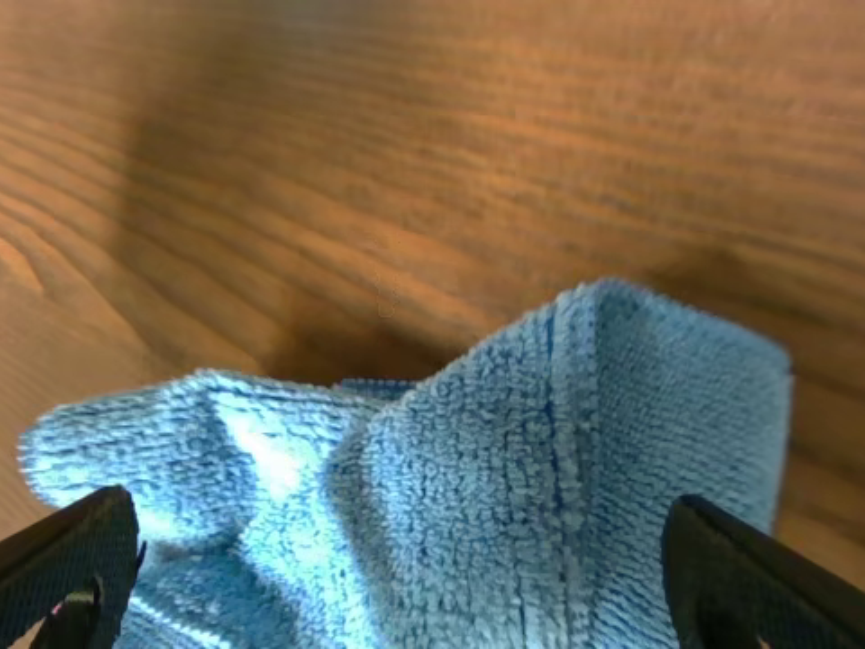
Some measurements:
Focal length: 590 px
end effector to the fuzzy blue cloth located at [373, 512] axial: 0.8 inches
